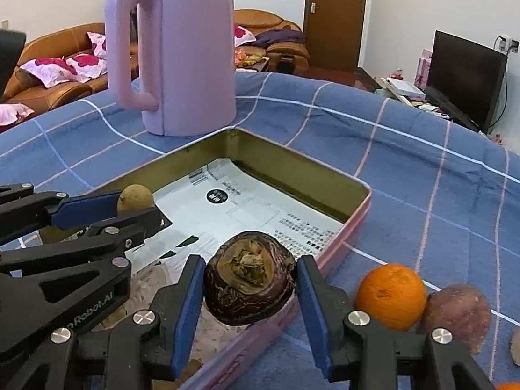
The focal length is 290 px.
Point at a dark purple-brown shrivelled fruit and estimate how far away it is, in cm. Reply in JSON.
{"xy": [250, 283], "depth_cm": 10.4}
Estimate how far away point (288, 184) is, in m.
0.254
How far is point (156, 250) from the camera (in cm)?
20.2
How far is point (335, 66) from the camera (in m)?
3.845
